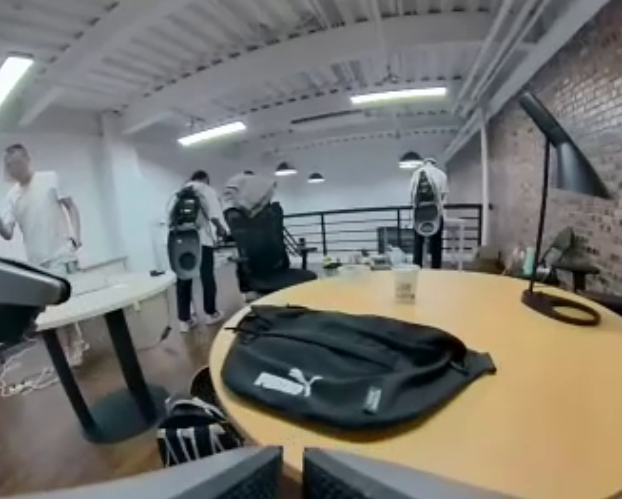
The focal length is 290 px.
The spot at x=231, y=52 has a depth from the camera of 321 cm.
Of the two, the spot at x=107, y=404 and the spot at x=434, y=65, the farther is the spot at x=434, y=65.
distance from the spot at x=293, y=101 to the spot at x=231, y=52 is roughly 193 cm
Looking through the camera, the spot at x=86, y=71 is about 265 cm away.
The z-distance from the camera to the spot at x=293, y=101 is 502 cm.
